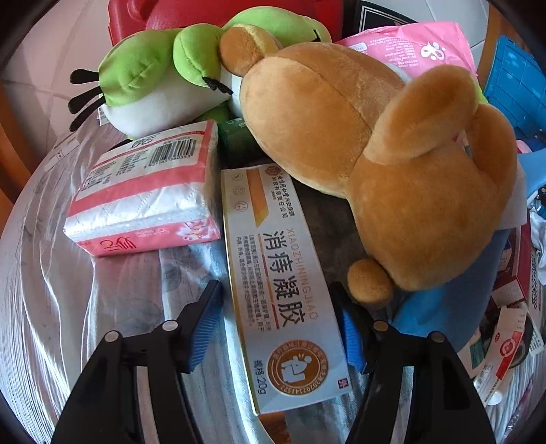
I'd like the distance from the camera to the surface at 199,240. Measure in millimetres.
It's 122 millimetres away.

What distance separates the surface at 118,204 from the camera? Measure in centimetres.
That's 9.4 centimetres.

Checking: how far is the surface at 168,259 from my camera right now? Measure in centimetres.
Around 12.6 centimetres.

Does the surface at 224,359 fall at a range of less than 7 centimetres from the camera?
No

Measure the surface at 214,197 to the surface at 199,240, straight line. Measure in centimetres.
2.8 centimetres

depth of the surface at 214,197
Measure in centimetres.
The depth is 11.5 centimetres.

